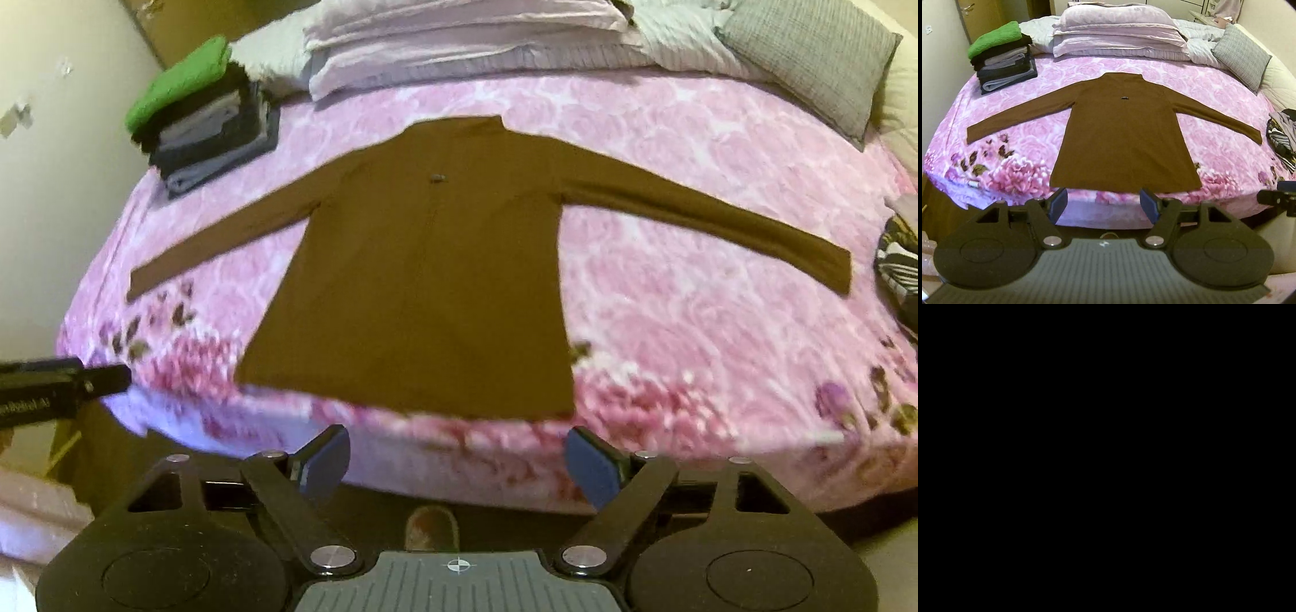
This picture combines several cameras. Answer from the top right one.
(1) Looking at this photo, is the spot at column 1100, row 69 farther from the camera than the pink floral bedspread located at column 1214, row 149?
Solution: Yes.
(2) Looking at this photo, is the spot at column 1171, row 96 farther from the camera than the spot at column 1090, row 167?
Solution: Yes.
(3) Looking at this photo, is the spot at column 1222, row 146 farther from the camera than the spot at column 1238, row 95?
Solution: No.
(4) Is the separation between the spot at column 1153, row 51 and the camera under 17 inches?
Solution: No.
